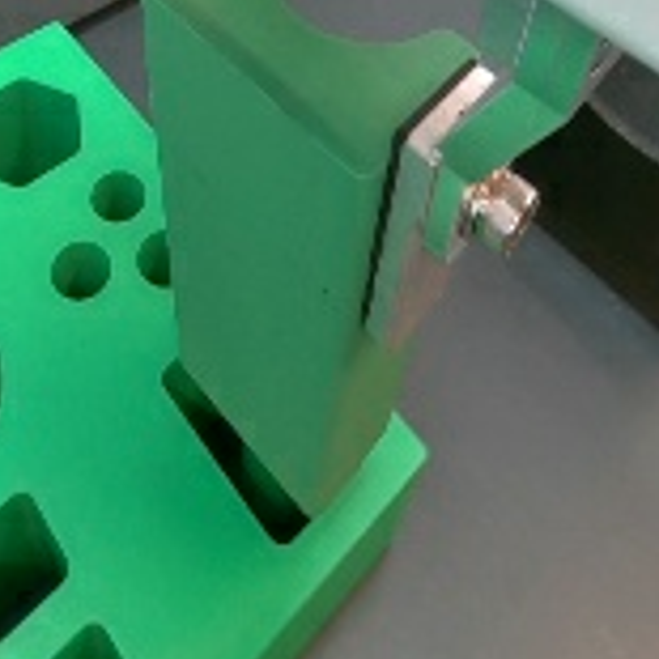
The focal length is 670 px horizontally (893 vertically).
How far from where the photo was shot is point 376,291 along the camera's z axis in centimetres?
12.7

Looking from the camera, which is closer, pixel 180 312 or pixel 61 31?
pixel 180 312

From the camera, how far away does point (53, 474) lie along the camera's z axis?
0.648 ft

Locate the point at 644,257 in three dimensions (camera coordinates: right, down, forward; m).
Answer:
(0.145, -0.025, 0.330)

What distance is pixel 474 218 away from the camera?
10.8cm

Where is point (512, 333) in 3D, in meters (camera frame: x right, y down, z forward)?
(0.084, 0.001, 0.324)

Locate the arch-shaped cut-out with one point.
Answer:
(240, 457)

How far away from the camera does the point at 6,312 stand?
22.2 centimetres

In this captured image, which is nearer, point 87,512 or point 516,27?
point 516,27

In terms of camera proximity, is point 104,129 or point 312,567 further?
point 104,129

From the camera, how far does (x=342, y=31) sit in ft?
1.372

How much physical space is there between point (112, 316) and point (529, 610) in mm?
174

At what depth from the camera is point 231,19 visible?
12.2cm

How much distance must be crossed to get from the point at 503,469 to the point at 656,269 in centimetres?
10.9

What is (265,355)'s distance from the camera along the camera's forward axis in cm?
15.9

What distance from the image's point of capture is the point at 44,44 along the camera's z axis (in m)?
0.293

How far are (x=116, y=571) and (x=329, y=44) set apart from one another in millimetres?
129

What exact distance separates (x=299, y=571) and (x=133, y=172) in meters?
0.140
